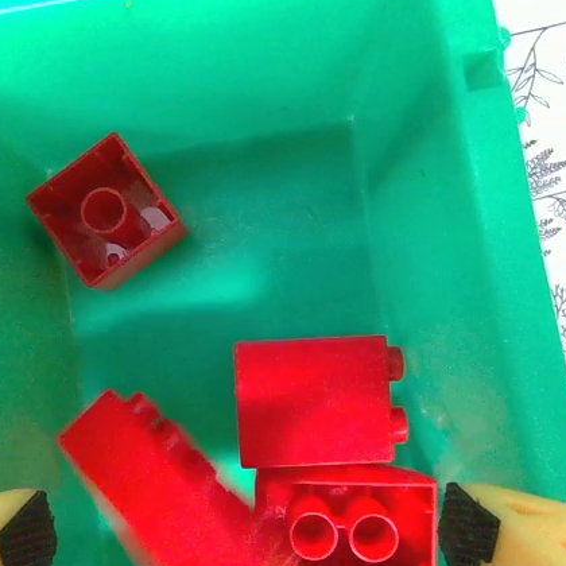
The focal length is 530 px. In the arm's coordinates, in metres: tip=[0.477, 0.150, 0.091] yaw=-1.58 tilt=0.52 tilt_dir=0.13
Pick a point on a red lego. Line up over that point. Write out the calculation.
Red lego: pixel (313, 398)
Going straight down, the gripper lands at: (258, 465)
Error right in the image ≈ 0.014 m
Error up in the image ≈ 0.016 m
Image right, in the arm's axes = (cos(yaw), sin(yaw)) = (cos(-1.58), sin(-1.58)) = (-0.009, -1.000)
Image up, in the arm's axes = (-sin(yaw), cos(yaw)) = (1.000, -0.009)
Move = error right * image right + error up * image up = 0.014 * (-0.009, -1.000) + 0.016 * (1.000, -0.009) = (0.016, -0.014) m
New position = tip + move = (0.477, 0.150) + (0.016, -0.014) = (0.493, 0.136) m
Distance to move = sqrt(0.016^2 + (-0.014)^2) = 0.021 m
Lined up already (within 0.02 m)? 0.021 >= 0.02, so no
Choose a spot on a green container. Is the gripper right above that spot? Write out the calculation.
Green container: pixel (325, 132)
Going straight down, the gripper lands at: (258, 465)
Error right in the image ≈ 0.022 m
Error up in the image ≈ 0.094 m
Image right, in the arm's axes = (cos(yaw), sin(yaw)) = (cos(-1.58), sin(-1.58)) = (-0.009, -1.000)
Image up, in the arm's axes = (-sin(yaw), cos(yaw)) = (1.000, -0.009)
Move = error right * image right + error up * image up = 0.022 * (-0.009, -1.000) + 0.094 * (1.000, -0.009) = (0.094, -0.023) m
New position = tip + move = (0.477, 0.150) + (0.094, -0.023) = (0.571, 0.127) m
Distance to move = sqrt(0.094^2 + (-0.023)^2) = 0.097 m
Lined up (within 0.02 m)? 0.097 >= 0.02, so no
